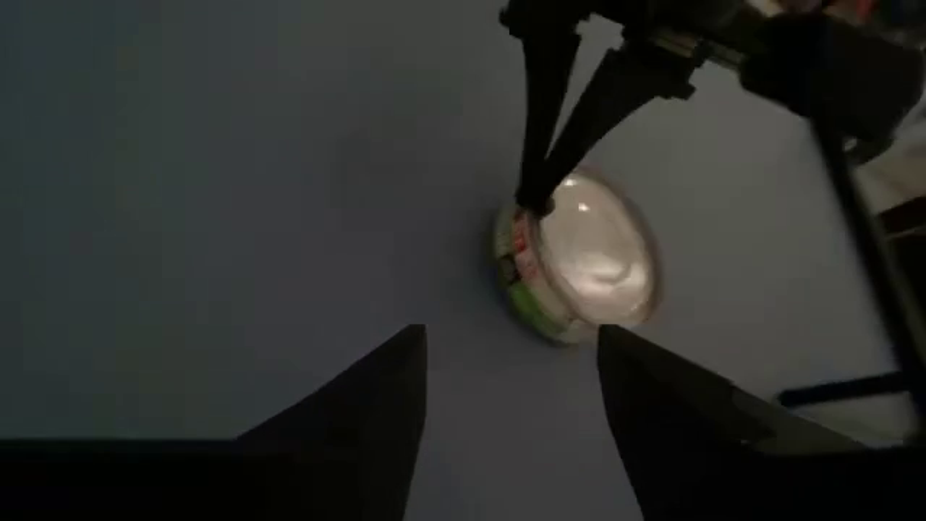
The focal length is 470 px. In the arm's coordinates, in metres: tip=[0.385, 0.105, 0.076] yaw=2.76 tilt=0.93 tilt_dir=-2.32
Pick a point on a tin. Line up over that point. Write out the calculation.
Tin: at (580, 261)
Spot straight below the gripper: (392, 409)
Gap right in the picture ≈ 0.081 m
Gap up in the picture ≈ 0.072 m
Picture right, in the arm's axes = (cos(yaw), sin(yaw)) = (cos(2.76), sin(2.76)) = (-0.928, 0.372)
Picture up, in the arm's axes = (-sin(yaw), cos(yaw)) = (-0.372, -0.928)
Move = gap right · picture right + gap up · picture up = 0.081 · (-0.928, 0.372) + 0.072 · (-0.372, -0.928) = (-0.102, -0.037) m
Target = tip + move = (0.385, 0.105) + (-0.102, -0.037) = (0.283, 0.068) m
Distance to move = √((-0.102)² + (-0.037)²) = 0.109 m
Already lined up (within 0.02 m)? 0.109 ≥ 0.02, so no
